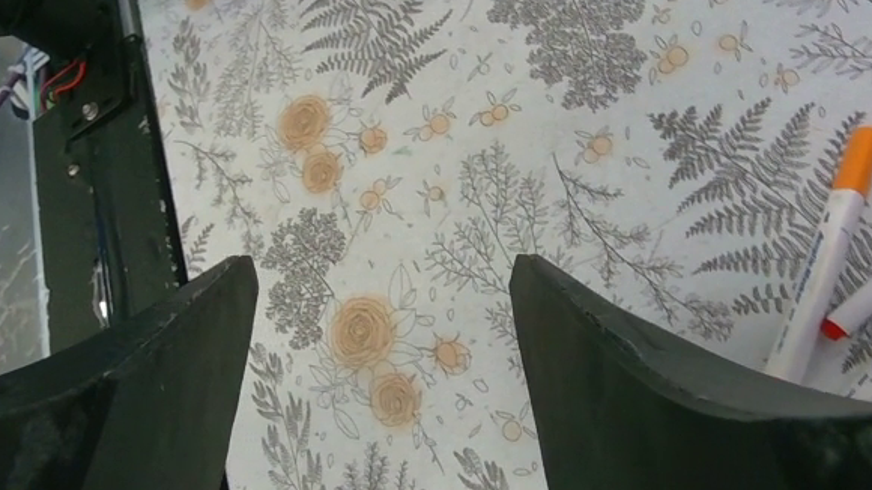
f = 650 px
To line up with the orange cap at (859, 158), the gripper must shift right.
Only counting the approach direction, the orange cap at (859, 158) is forward of the fingertip plane by 4 in.
